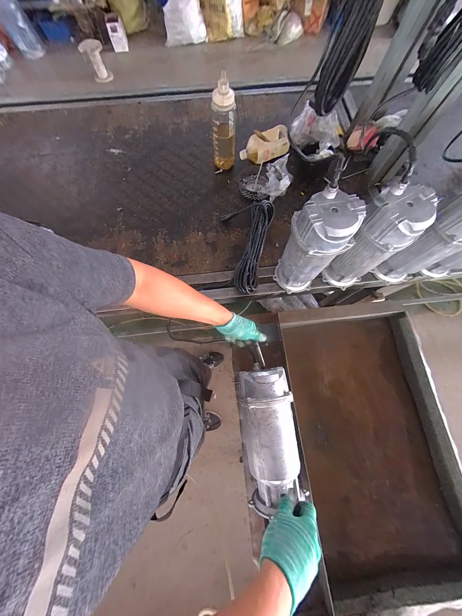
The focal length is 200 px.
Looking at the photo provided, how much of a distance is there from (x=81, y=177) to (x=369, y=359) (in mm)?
1360

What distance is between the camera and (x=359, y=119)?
79.9 centimetres

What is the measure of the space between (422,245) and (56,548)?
80.8 centimetres

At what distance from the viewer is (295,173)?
0.828 metres

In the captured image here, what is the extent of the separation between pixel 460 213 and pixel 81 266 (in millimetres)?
720

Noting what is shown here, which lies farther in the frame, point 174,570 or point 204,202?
point 174,570

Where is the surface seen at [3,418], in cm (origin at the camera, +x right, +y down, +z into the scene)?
(-15.7, 7.6, 13.6)

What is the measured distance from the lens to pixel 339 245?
431 millimetres

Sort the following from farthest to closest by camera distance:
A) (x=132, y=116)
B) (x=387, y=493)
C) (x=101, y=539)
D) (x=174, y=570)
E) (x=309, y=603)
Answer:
(x=174, y=570), (x=132, y=116), (x=387, y=493), (x=309, y=603), (x=101, y=539)

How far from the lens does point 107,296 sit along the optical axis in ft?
1.032

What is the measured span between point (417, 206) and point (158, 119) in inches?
43.69

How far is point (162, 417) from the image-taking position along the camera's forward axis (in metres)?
0.309

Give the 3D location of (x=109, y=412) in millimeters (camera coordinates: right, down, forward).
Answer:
(-126, 108, 205)

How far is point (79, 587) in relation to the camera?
0.527 feet

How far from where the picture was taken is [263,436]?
44.9cm

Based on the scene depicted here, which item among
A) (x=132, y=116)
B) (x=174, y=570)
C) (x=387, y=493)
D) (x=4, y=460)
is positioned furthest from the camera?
(x=174, y=570)

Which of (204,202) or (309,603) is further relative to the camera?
(204,202)

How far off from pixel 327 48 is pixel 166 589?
227.3 centimetres

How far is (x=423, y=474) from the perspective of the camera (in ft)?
1.960

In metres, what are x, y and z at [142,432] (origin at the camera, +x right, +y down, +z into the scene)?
(-0.117, 0.165, 0.263)

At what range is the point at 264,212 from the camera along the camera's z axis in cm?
71.0

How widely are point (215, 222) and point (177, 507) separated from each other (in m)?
1.623

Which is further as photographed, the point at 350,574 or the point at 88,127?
the point at 88,127
